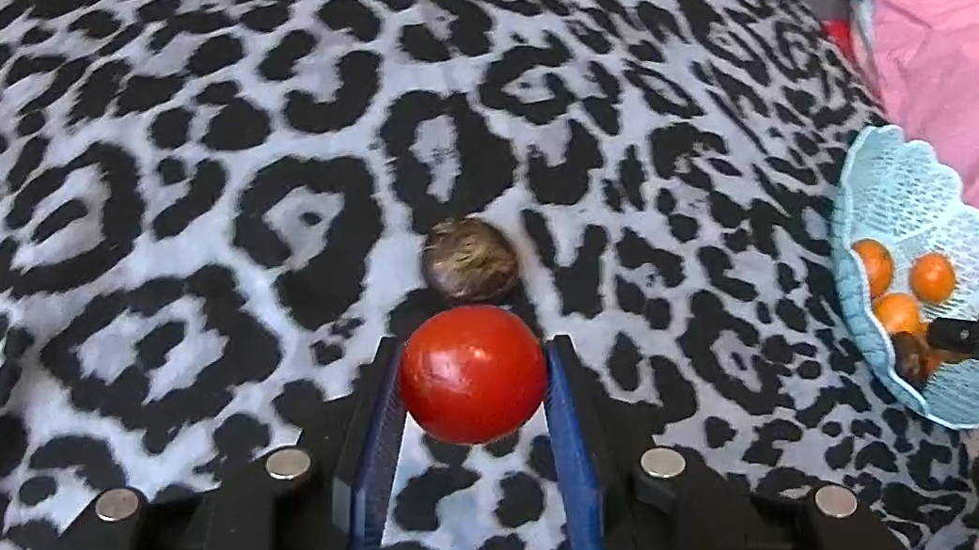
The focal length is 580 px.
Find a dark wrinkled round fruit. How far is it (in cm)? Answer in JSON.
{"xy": [472, 251], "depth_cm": 24.1}
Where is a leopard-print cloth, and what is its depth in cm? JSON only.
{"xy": [152, 113], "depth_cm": 24.7}
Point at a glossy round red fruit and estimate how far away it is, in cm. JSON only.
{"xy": [472, 373], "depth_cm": 10.5}
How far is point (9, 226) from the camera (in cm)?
19.8
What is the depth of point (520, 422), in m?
0.111
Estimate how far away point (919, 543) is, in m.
0.230
